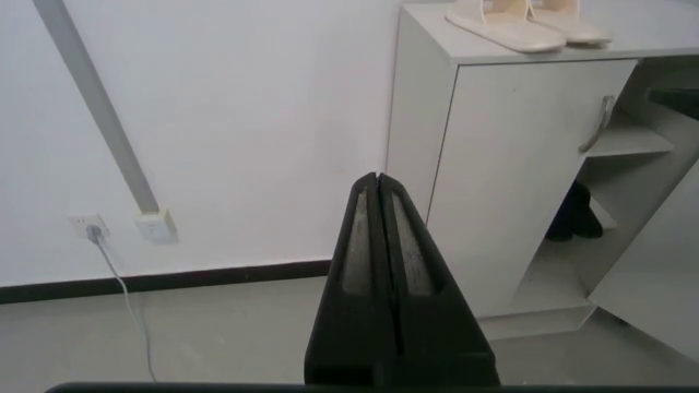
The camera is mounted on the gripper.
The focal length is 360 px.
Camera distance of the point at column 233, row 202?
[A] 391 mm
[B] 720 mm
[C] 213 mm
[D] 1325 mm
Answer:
B
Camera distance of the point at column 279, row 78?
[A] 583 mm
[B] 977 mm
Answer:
A
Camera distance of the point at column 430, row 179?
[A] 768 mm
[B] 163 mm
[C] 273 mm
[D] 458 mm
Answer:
D
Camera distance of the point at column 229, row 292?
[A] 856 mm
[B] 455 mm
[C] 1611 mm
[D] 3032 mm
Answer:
A
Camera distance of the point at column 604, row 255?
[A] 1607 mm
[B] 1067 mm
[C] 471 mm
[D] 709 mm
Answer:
D
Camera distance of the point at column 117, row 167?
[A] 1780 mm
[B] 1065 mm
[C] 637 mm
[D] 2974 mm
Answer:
C
